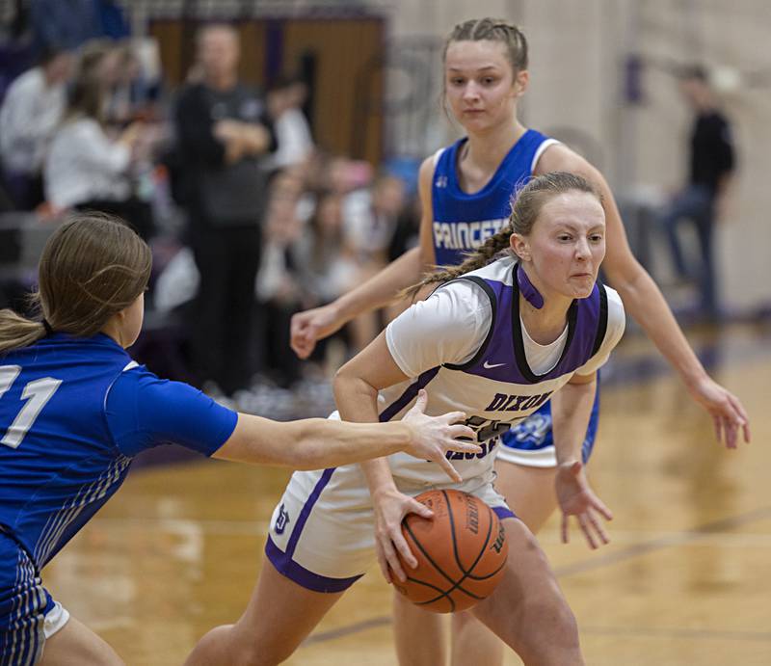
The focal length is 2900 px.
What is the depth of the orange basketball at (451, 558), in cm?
599.9
